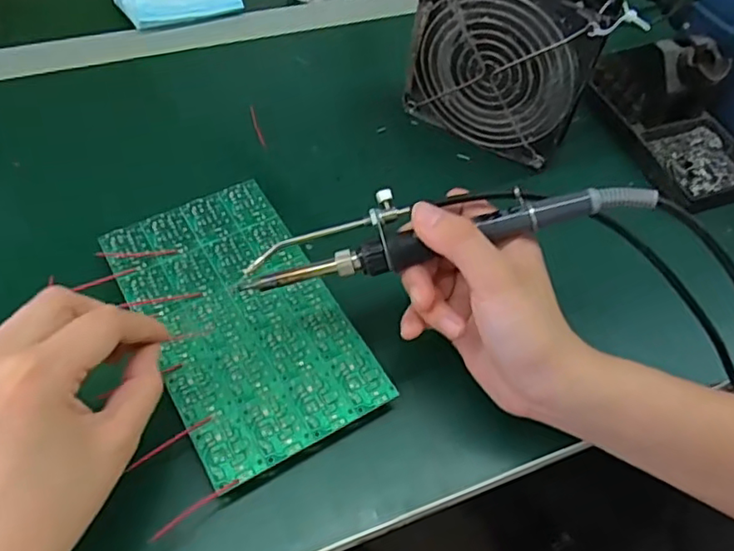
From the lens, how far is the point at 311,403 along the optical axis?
0.310 meters

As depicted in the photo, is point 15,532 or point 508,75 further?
point 508,75

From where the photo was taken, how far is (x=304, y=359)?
325mm

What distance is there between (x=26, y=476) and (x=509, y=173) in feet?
1.173

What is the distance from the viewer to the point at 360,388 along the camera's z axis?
1.044ft

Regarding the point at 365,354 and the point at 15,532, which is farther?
the point at 365,354

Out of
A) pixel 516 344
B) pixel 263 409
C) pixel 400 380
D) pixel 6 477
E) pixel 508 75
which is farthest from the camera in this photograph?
pixel 508 75

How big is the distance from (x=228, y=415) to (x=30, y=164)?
275 millimetres

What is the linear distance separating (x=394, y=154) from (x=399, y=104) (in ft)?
0.148

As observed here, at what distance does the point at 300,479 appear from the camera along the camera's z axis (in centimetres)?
30.2

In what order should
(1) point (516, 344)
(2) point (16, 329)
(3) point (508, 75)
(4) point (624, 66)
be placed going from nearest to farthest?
1. (2) point (16, 329)
2. (1) point (516, 344)
3. (3) point (508, 75)
4. (4) point (624, 66)

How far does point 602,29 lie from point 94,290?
0.327 m

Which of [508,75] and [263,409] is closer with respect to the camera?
[263,409]

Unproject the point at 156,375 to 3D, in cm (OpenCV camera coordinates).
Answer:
(-9.5, 4.5, 27.1)

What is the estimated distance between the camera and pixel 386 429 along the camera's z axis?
324mm

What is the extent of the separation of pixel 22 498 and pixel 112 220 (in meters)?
0.268

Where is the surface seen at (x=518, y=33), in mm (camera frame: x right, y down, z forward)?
(94, -150, 373)

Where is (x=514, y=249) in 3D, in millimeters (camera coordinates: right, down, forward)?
(74, -13, 300)

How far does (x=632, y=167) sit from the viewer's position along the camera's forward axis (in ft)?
1.473

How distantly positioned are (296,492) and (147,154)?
0.297 metres

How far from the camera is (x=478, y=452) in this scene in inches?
12.49

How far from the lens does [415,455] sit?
1.036 ft

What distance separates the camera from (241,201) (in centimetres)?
38.4
